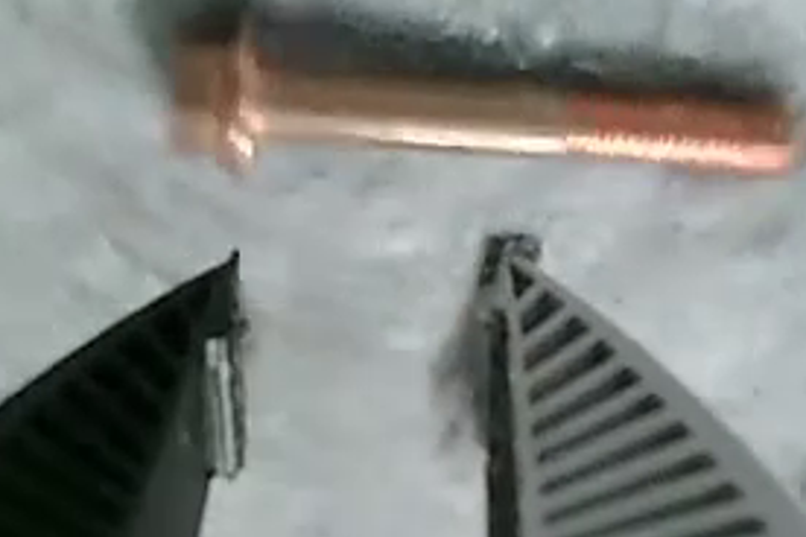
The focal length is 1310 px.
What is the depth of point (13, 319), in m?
0.188
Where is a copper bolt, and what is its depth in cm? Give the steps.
Position in the image: (238, 103)
Edges: (173, 100), (783, 103)
Apparent size = √((783 - 173)² + (103 - 100)²) = 610 px
True size ≈ 7.4 cm
Distance = focal length × true size / apparent size = 1310 × 7.4 / 610 = 15.9 cm
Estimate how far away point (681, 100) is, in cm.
15.9
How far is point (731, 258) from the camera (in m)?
0.171
